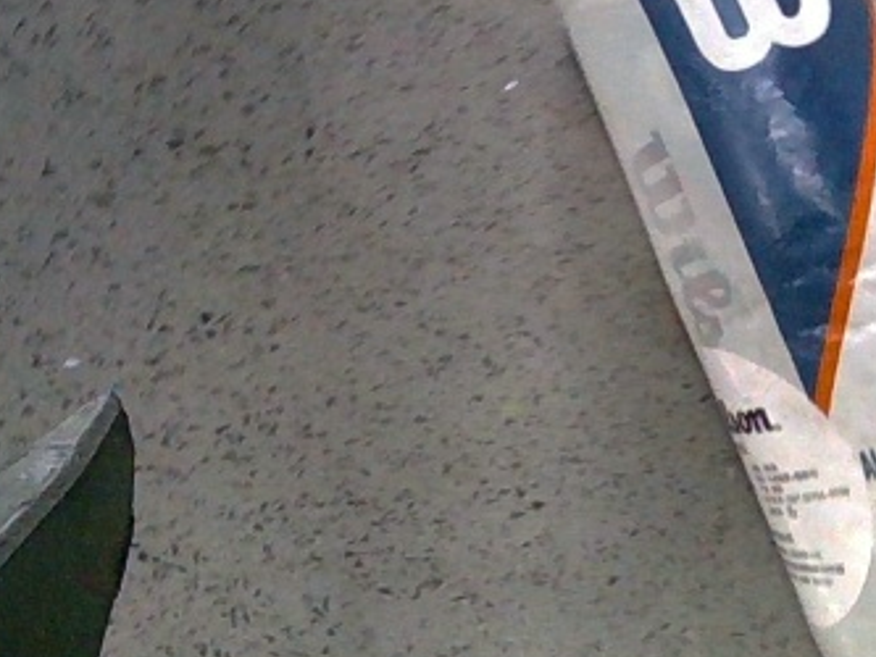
Input: Would you say the can @ (814, 240) is left or right of the gripper? Tell me briefly.
Output: Hmm, right.
Input: Along the line the hand is pointing, how far ahead of the fingertips does the can @ (814, 240) lie? Tell me briefly.
Output: Approx. 11.6 centimeters.
